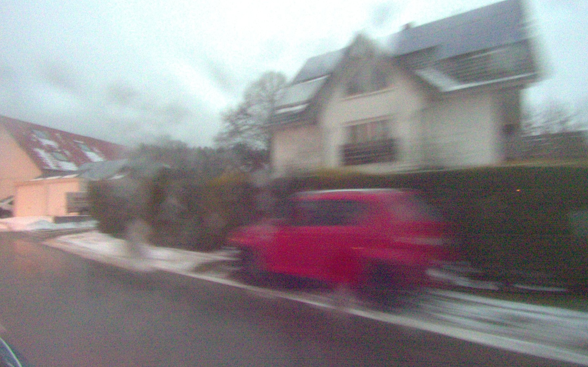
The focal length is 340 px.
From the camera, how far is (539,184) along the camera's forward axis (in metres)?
5.11

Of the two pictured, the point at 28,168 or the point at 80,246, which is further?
the point at 28,168

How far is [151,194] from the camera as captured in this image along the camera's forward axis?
1079cm

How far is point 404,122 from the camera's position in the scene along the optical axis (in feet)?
44.7

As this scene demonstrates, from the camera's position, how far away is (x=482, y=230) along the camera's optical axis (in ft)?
17.8

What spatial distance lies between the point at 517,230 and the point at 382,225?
232cm

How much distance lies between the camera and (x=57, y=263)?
21.5 metres

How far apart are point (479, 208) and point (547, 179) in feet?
3.22

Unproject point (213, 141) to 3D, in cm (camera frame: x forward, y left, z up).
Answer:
(3172, 754, 380)

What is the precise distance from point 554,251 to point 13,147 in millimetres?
39551

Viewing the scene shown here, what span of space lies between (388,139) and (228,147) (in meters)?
23.3

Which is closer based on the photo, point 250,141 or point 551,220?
point 551,220

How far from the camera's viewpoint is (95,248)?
10.0 meters

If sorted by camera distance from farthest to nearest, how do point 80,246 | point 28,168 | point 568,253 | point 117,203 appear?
point 28,168
point 117,203
point 80,246
point 568,253

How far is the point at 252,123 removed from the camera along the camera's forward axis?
32.1 m

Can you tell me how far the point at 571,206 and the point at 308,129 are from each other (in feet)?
41.9

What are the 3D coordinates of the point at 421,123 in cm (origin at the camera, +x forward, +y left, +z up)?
(1332, -491, 225)

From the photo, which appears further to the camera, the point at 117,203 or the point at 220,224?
the point at 117,203

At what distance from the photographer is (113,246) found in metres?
10.1

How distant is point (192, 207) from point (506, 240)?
745cm

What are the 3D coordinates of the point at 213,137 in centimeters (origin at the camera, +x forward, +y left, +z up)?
(3177, 755, 419)

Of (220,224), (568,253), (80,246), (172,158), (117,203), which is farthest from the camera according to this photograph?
(172,158)

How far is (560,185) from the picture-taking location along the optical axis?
16.6ft
